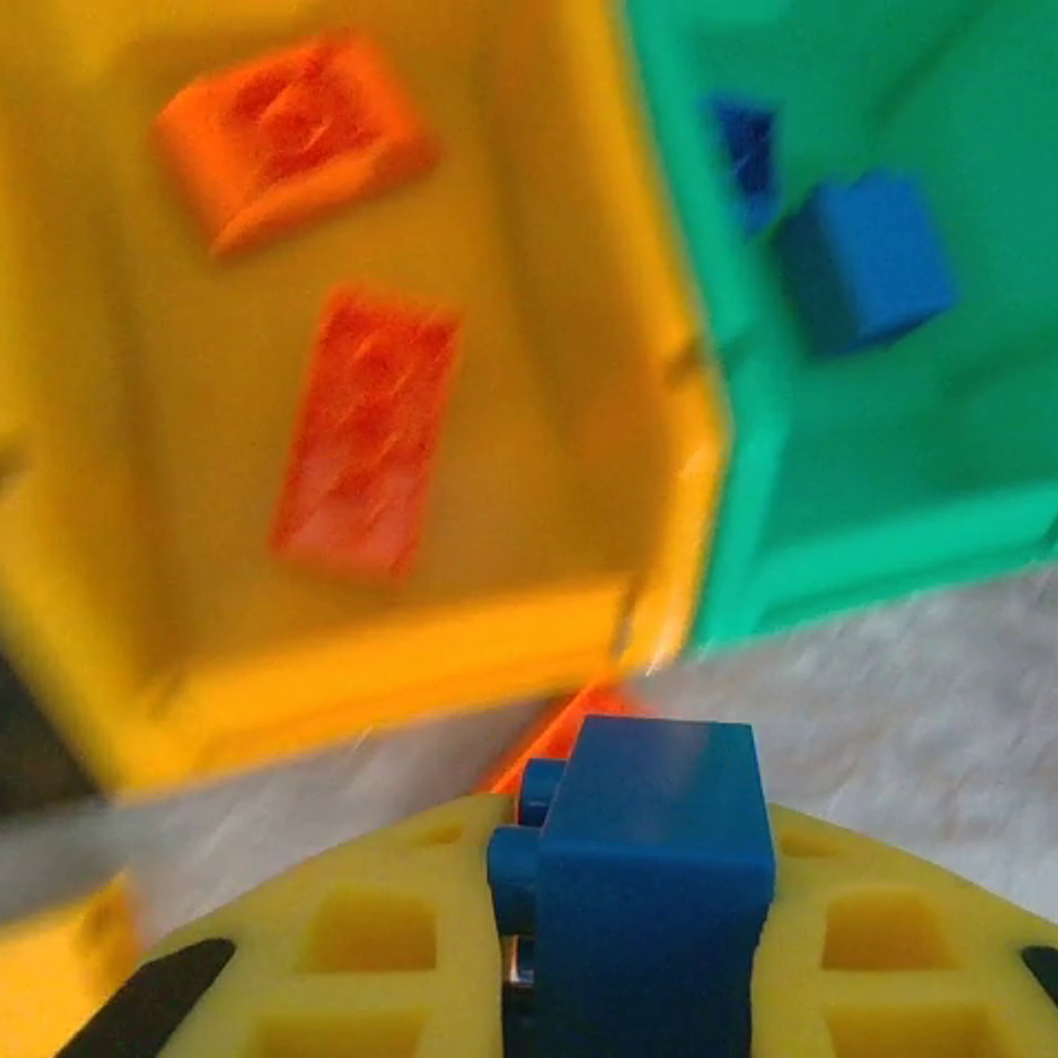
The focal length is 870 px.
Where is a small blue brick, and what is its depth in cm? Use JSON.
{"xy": [862, 258], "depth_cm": 22.6}
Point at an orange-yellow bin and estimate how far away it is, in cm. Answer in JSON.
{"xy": [120, 373], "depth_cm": 18.8}
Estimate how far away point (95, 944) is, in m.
0.168
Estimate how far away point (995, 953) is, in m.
0.061
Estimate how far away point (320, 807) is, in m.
0.207
